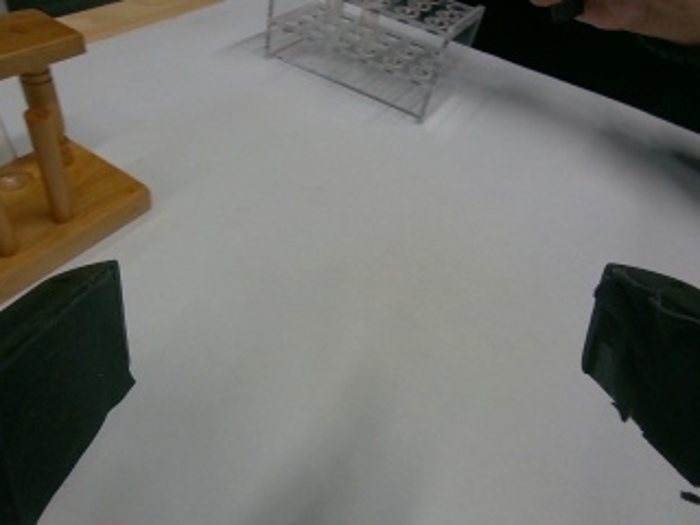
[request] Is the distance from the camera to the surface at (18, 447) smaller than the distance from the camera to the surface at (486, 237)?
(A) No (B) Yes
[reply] B
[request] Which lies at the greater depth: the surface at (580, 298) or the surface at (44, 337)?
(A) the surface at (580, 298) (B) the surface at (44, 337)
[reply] A
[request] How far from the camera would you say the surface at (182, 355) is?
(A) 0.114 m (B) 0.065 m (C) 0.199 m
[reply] C
